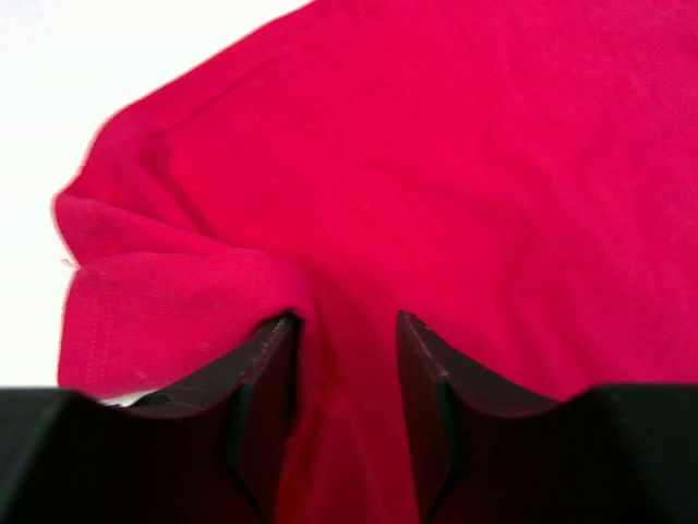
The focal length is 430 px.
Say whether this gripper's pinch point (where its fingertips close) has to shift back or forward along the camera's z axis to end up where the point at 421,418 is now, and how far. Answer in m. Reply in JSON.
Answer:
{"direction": "back", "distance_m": 0.039}

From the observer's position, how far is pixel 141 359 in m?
0.16

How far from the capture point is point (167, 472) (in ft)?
0.18

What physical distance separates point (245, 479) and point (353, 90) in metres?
0.17

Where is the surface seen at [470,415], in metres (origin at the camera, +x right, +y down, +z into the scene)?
(0.019, 0.024, 0.066)

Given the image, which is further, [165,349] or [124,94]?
[124,94]

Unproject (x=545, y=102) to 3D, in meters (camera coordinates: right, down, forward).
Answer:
(0.090, -0.071, 0.192)

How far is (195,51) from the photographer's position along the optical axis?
0.21m

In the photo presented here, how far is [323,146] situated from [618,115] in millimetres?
132

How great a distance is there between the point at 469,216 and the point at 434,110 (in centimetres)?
5.2

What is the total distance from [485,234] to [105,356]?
0.16 m

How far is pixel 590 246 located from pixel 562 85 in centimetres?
7.6

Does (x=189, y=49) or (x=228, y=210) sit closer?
(x=228, y=210)

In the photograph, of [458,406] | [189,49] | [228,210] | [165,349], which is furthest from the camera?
[189,49]

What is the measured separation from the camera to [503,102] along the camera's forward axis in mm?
192

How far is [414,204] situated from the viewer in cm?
18.4

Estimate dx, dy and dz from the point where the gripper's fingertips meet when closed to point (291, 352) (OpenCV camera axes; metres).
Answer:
(-0.019, 0.012, 0.003)

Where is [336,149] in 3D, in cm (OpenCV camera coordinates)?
(-0.4, -5.0, 19.2)

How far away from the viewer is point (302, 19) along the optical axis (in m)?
0.21

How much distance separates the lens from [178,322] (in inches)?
6.31

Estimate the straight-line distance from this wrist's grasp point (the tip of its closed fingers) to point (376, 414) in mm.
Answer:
40

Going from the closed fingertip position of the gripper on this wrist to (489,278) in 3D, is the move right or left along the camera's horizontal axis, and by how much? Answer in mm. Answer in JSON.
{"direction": "right", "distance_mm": 58}

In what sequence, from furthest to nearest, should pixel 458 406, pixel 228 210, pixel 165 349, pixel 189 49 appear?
pixel 189 49 → pixel 228 210 → pixel 165 349 → pixel 458 406

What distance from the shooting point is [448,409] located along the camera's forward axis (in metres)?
0.08

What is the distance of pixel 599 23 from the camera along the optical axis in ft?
0.66

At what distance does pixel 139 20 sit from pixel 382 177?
0.15 m

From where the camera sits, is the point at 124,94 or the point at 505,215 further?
the point at 124,94
